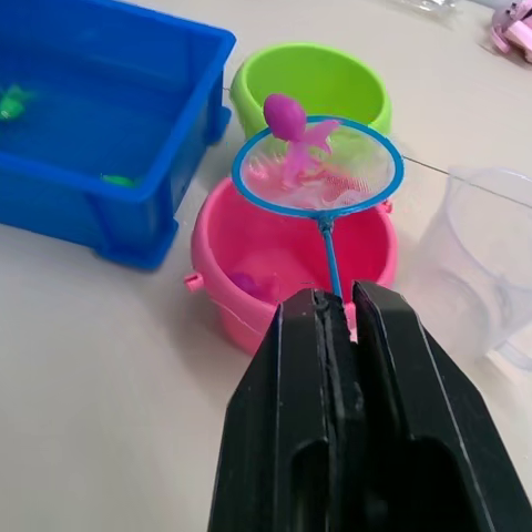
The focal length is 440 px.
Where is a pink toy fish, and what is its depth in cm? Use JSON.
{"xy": [286, 119], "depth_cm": 20.5}
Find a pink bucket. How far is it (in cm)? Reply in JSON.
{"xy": [227, 226], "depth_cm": 24.9}
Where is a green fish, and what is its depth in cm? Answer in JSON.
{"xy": [10, 108], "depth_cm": 32.8}
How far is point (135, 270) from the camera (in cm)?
29.1
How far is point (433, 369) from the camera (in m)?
0.06
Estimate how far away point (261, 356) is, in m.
0.07
